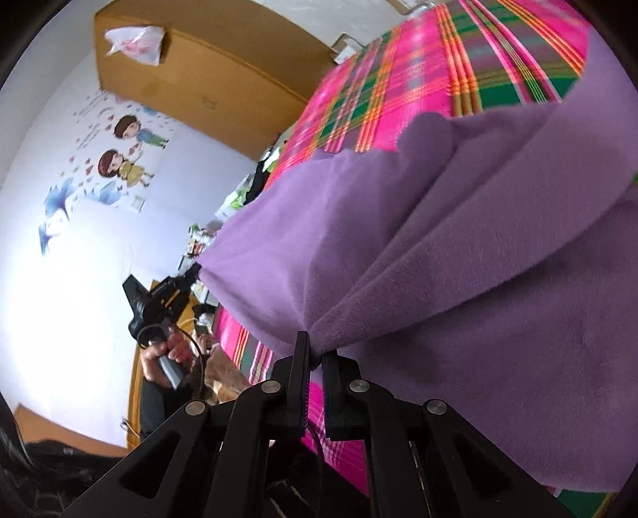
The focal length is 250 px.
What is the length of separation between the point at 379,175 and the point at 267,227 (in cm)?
17.4

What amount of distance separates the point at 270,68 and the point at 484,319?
4.169 feet

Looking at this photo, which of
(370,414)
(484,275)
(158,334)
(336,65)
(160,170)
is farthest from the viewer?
(160,170)

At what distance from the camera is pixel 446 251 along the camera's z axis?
10.1 centimetres

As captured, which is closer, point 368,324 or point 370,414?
point 370,414

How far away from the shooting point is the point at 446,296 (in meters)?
0.101

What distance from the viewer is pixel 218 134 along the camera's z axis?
1410 mm

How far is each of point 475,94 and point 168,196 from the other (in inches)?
67.03

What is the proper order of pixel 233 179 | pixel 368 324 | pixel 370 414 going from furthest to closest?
pixel 233 179 > pixel 368 324 > pixel 370 414

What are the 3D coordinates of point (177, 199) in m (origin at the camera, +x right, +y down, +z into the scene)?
(-0.937, -0.497, 1.399)

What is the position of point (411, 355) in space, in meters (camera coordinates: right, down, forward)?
(0.051, 0.045, 0.124)

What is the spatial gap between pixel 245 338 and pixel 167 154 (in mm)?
1639

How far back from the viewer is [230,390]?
2.429ft

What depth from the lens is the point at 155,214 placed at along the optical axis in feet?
4.345

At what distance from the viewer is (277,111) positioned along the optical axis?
3.518 feet

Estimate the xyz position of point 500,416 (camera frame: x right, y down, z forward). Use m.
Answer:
(0.087, 0.069, 0.079)

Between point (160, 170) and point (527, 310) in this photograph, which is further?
point (160, 170)

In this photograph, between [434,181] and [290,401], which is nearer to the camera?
[290,401]

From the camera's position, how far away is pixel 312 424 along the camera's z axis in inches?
6.59

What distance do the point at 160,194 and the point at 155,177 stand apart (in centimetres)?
13.3

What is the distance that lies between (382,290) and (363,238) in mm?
50

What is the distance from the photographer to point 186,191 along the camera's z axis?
142.7cm

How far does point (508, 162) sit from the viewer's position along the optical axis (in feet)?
0.320
